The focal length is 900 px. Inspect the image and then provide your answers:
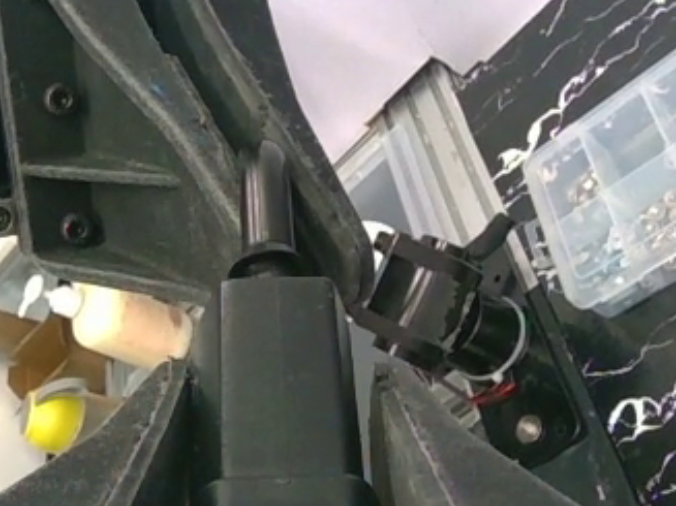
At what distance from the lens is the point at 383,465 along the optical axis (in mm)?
96

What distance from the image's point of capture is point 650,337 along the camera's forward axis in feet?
1.934

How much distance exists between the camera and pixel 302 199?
0.549ft

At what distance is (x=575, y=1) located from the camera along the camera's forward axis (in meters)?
0.768

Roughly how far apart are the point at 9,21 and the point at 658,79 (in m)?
0.519

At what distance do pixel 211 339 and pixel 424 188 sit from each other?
708 millimetres

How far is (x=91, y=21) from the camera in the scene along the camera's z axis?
0.575 feet

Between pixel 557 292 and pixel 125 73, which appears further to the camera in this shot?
pixel 557 292

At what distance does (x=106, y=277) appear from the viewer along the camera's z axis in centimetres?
19.6

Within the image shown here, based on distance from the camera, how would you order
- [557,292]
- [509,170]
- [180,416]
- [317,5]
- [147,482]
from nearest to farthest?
1. [147,482]
2. [180,416]
3. [557,292]
4. [509,170]
5. [317,5]

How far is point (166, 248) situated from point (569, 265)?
0.470 m

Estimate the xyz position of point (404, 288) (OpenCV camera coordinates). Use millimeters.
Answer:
(41, 22, 575)

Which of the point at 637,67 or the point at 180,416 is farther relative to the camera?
the point at 637,67

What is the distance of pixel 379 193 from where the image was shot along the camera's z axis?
87.2 cm

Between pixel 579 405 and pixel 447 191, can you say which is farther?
pixel 447 191

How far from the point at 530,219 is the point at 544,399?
15.3 centimetres

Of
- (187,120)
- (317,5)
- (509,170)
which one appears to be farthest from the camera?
(317,5)

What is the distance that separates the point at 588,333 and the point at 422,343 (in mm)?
133

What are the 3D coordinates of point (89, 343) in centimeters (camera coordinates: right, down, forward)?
(-26.9, 9.8, 95.6)

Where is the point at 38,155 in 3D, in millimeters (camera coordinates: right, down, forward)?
(-68, -22, 199)

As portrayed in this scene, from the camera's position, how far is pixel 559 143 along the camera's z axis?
2.165 feet

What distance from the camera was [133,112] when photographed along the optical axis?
0.612 ft
